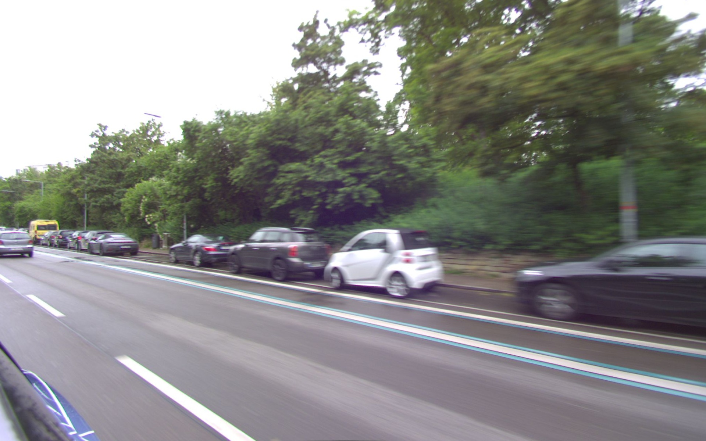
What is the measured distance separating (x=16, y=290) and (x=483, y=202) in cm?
1397

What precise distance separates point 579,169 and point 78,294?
44.0 feet

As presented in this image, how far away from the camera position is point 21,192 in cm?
6812

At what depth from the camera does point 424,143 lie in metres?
15.5

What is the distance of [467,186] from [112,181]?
33.2 m

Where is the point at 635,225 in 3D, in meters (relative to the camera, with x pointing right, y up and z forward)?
(7.44, -0.15, 9.48)

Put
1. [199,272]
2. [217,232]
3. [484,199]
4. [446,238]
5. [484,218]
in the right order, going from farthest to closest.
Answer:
[217,232] → [484,199] → [199,272] → [446,238] → [484,218]

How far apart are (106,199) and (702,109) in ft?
126

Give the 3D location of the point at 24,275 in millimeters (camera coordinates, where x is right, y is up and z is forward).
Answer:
(-10569, -1792, 12009)

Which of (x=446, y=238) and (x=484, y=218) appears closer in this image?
(x=484, y=218)

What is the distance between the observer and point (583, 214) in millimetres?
10739

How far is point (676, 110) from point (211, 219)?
21984 mm

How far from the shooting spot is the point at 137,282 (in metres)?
10.3

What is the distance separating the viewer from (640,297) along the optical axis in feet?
18.0

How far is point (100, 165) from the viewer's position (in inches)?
1388

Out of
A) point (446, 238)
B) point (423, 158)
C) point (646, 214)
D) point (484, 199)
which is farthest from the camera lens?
point (423, 158)

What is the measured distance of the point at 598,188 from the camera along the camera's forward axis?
1213 centimetres

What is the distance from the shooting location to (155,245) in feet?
85.4

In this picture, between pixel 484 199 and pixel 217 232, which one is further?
pixel 217 232

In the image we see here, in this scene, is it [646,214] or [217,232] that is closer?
[646,214]

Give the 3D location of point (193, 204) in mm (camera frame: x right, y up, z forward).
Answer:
(-9037, 845, 21517)

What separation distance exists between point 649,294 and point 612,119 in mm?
4706

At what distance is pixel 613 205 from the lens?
1086cm
